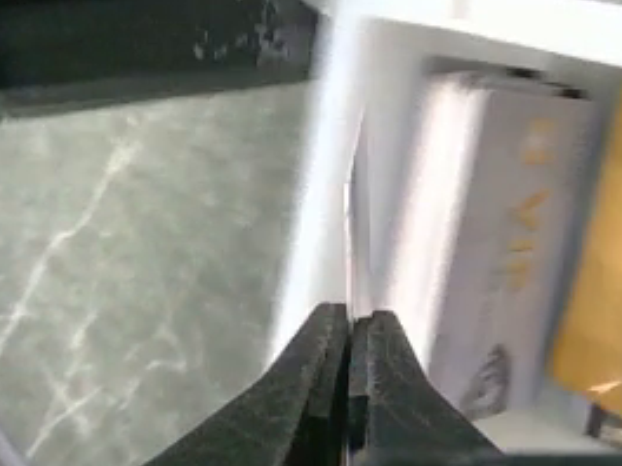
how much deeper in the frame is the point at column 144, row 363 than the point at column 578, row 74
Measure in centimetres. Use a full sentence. The point at column 144, row 363 is farther from the camera than the point at column 578, row 74 by 18 centimetres.
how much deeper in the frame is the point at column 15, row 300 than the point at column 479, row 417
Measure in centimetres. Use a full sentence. The point at column 15, row 300 is farther from the camera than the point at column 479, row 417 by 25 centimetres.
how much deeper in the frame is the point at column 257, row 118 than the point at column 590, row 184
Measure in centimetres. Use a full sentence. The point at column 257, row 118 is farther from the camera than the point at column 590, row 184 by 11 centimetres.
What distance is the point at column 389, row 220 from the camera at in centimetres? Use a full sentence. Along the camera's viewing axis, the point at column 389, row 220 is 21 centimetres out.
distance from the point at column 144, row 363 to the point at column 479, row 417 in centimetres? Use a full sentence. Going straight from the point at column 144, row 363 to the point at column 479, row 417 covers 20 centimetres.
